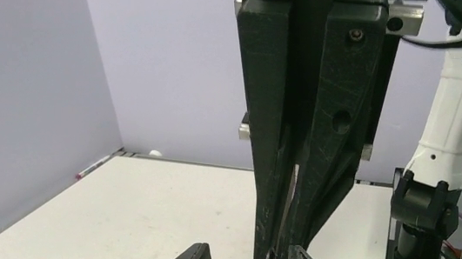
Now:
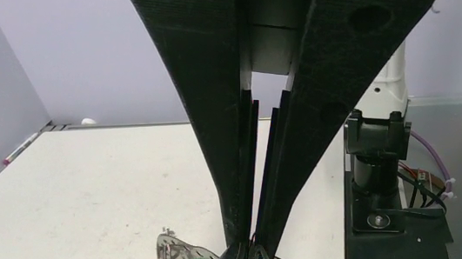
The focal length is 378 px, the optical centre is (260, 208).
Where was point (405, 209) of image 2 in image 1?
out of view
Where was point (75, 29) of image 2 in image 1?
[164, 74]
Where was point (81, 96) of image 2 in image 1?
[155, 130]
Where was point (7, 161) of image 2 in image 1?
[79, 176]
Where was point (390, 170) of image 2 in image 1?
[434, 245]
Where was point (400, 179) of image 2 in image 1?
[442, 256]
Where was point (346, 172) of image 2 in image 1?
[390, 240]
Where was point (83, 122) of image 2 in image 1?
[150, 153]
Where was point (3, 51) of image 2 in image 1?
[100, 83]
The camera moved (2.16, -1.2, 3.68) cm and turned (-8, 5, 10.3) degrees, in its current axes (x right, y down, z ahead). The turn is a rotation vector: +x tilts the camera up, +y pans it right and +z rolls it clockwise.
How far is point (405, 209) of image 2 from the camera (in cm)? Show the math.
In image 1: out of view, so can't triangulate
Depth ≈ 53.7 cm
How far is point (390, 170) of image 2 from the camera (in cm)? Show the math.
In image 1: (434, 245)
Lens distortion: small
Without the rotation = (434, 245) rotated by (8, -5, -10.3) degrees = (395, 164)
Parallax in y = 164 - 170 = -6 px, too small to triangulate
Depth ≈ 53.1 cm
